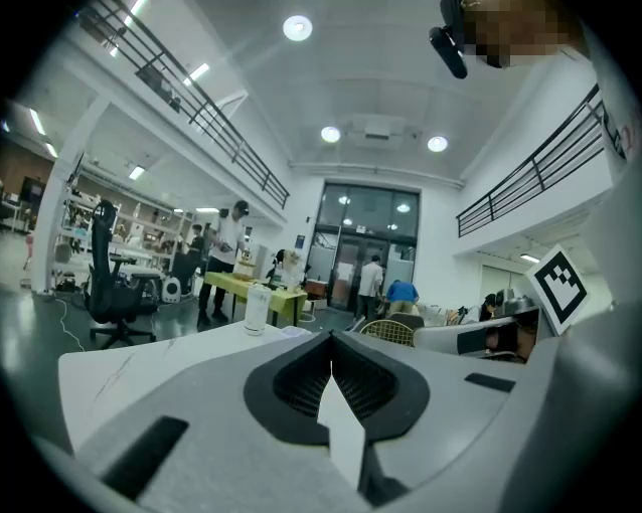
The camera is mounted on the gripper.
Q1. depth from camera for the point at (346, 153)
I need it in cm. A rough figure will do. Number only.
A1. 502

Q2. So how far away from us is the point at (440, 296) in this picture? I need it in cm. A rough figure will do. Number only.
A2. 409

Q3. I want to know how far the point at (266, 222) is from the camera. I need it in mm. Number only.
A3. 5437

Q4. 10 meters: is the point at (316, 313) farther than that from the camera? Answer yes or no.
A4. no

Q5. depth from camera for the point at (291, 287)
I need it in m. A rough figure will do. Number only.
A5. 1.73

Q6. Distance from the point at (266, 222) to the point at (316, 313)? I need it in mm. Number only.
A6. 3690

